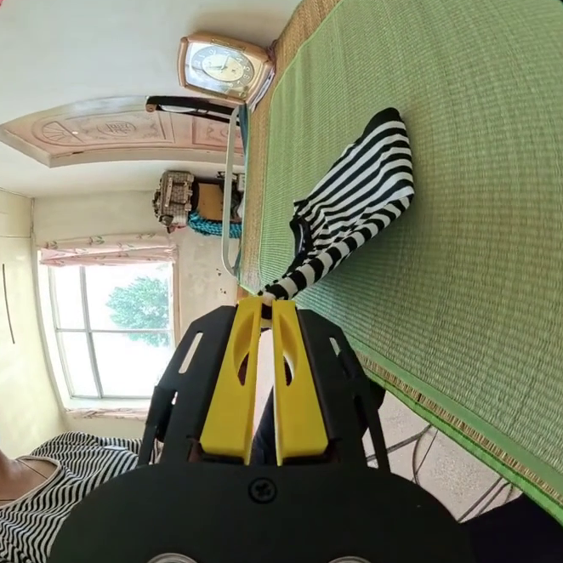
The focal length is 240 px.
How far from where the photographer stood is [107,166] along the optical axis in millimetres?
1720

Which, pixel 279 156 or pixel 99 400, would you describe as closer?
pixel 279 156

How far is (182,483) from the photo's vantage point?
0.038m

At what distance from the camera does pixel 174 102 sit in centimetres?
99.6

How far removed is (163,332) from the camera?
3.081 m

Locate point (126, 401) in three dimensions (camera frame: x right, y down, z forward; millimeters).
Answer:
(-2472, 1869, 2971)

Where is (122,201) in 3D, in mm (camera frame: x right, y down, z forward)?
(-1932, -1048, 2484)

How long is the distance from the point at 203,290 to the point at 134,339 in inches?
51.97

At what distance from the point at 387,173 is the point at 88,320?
12.663 feet

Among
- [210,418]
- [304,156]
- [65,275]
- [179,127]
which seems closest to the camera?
[210,418]

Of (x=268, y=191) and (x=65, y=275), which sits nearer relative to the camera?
(x=268, y=191)

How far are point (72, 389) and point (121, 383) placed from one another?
3.245ft

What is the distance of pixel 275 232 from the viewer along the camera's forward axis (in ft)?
2.241

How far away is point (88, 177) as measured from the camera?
188.8cm

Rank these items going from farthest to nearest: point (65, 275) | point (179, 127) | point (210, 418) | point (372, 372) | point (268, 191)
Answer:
point (65, 275) → point (179, 127) → point (268, 191) → point (372, 372) → point (210, 418)

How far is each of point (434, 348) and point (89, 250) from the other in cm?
339.3

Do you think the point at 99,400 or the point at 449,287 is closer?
the point at 449,287

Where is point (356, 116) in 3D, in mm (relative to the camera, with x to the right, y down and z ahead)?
(124, -267, 330)

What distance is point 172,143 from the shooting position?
1657 millimetres

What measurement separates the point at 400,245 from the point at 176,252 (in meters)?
2.899

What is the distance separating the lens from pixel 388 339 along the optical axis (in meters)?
0.269

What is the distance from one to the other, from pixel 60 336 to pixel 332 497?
4285 mm

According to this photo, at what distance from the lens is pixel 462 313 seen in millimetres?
184
